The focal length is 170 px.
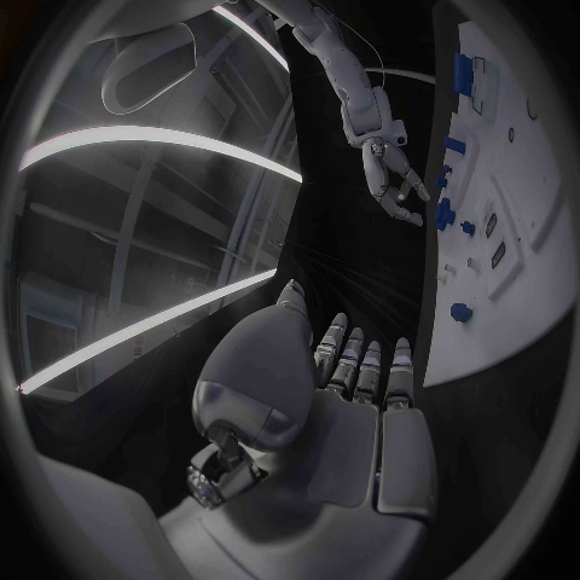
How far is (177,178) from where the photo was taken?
1.585 m

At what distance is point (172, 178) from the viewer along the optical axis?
153.9 cm
